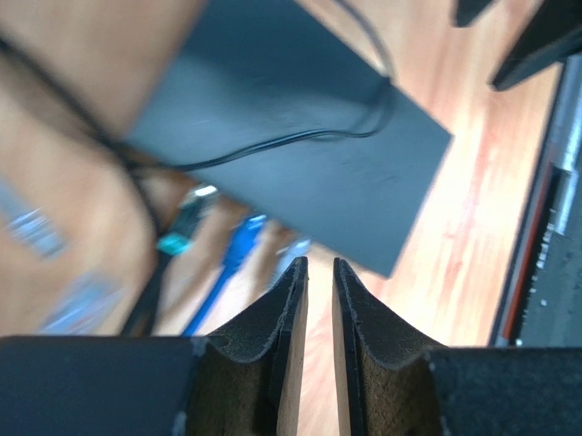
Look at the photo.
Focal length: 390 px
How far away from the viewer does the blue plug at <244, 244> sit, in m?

It's about 0.205 metres away.

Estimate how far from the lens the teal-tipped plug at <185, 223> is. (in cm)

It's 19.4 centimetres away.

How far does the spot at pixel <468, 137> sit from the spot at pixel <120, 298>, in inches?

Around 9.7 inches, point to point.

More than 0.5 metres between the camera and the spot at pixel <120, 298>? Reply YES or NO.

NO

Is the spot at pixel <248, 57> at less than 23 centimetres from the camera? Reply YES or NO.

YES

